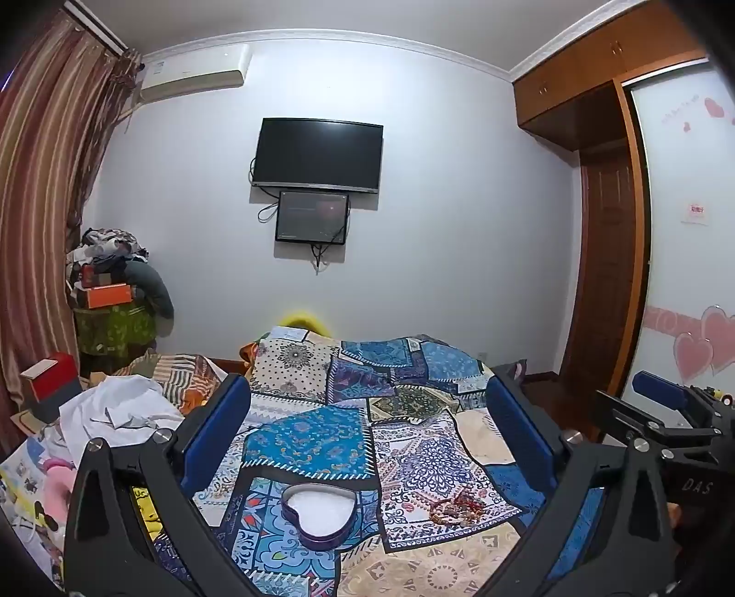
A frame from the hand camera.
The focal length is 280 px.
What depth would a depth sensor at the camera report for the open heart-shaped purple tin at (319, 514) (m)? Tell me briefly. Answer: Roughly 0.27 m.
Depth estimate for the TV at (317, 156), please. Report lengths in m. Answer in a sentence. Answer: I'd say 1.45 m.
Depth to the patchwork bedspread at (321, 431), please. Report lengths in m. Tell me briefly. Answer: Approximately 0.48 m.
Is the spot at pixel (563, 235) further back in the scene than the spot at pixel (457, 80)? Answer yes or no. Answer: yes
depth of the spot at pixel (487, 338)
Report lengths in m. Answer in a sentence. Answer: I'd estimate 1.88 m.
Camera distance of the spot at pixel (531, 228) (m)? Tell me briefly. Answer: 1.79 m, roughly.
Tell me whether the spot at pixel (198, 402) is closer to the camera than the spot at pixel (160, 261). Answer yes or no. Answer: yes
